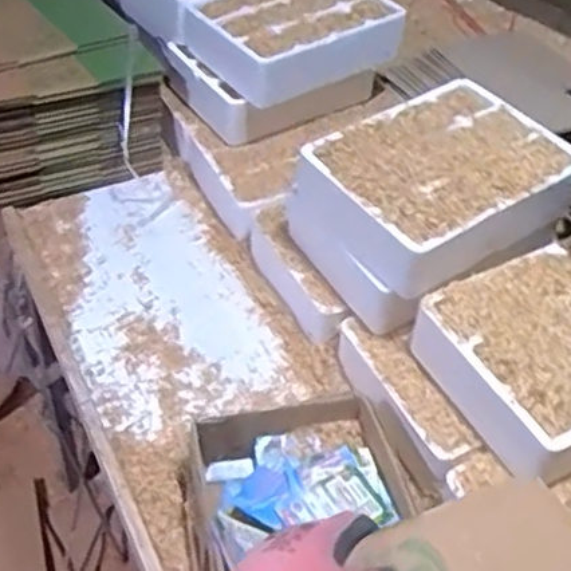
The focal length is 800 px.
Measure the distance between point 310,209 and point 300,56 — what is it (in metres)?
0.22

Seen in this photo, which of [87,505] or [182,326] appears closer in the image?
[182,326]

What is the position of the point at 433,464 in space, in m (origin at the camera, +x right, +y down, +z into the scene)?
(0.133, 0.161, 0.756)

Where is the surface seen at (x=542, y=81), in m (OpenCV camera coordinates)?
(0.368, -0.294, 1.159)

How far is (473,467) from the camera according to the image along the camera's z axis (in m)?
0.75

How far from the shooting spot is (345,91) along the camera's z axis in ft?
3.59

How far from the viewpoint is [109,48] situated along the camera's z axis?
1.06 metres

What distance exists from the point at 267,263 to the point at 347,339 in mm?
149

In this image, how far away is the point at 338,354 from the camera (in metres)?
0.88

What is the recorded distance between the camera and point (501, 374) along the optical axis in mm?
728

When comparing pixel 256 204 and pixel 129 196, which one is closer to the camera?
pixel 256 204

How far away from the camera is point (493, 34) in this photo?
128.1 cm

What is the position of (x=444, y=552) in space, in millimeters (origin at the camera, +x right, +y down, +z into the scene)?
(113, 190, 603)

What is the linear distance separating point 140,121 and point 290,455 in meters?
0.52

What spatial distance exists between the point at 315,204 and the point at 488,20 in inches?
25.15

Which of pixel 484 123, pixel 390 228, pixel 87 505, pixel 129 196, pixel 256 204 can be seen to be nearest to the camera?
pixel 390 228

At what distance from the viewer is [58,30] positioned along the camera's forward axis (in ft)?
3.50

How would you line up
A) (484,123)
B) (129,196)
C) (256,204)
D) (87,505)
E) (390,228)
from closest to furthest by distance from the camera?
(390,228)
(484,123)
(256,204)
(129,196)
(87,505)

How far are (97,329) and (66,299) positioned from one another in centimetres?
5.9

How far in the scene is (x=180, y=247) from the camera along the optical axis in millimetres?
1019

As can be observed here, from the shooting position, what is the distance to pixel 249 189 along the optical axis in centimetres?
100.0

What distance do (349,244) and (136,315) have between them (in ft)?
0.90

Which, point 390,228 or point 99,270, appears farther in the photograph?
point 99,270
